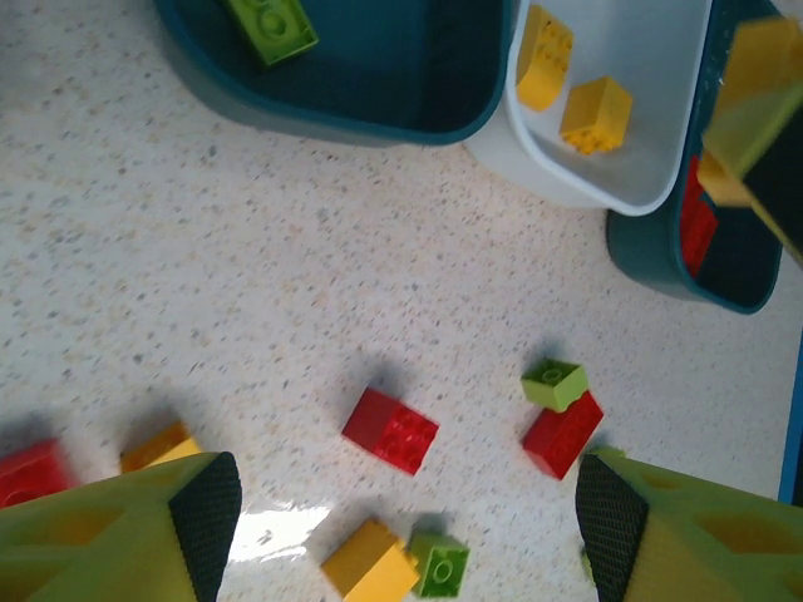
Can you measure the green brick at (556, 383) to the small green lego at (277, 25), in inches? I get 10.7 in.
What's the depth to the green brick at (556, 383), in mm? Close to 333 mm.
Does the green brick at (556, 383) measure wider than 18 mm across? yes
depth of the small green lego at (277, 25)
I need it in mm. Approximately 239 mm.
